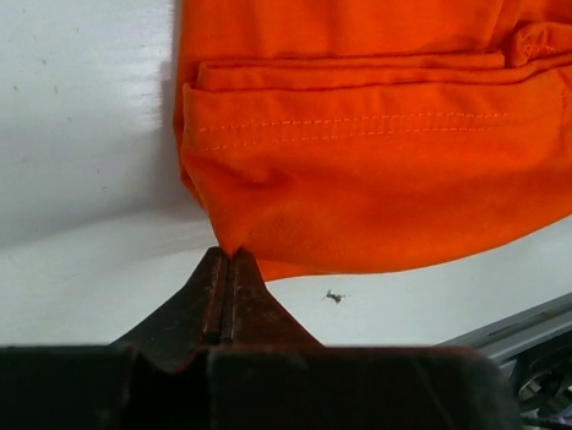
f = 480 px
Pixel (539, 195) nearer to the lens than pixel (1, 265)? Return a boolean. Answer: False
Pixel (126, 407) nearer to the lens than pixel (326, 154)? Return a boolean. Answer: True
Pixel (190, 50) nearer to the lens than pixel (557, 43)? Return a boolean. Answer: True
Tell me the distance from the viewpoint to pixel (108, 101). Give it in mm. A rough figure will do. Answer: 140
